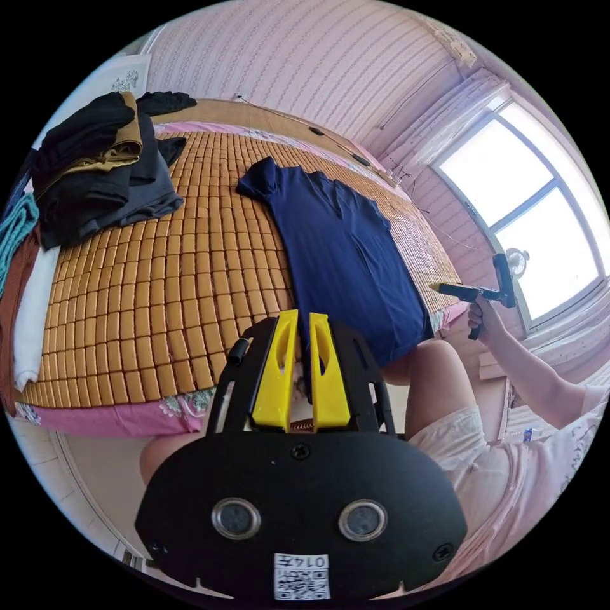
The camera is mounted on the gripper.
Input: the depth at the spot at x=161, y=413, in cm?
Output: 18.6
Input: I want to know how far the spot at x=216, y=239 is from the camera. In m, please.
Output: 0.311
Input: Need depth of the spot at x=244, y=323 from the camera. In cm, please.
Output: 28.2
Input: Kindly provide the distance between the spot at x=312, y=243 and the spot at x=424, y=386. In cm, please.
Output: 52.4
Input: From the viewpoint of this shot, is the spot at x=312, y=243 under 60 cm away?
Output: Yes.
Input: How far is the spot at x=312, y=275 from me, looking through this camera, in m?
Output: 0.393
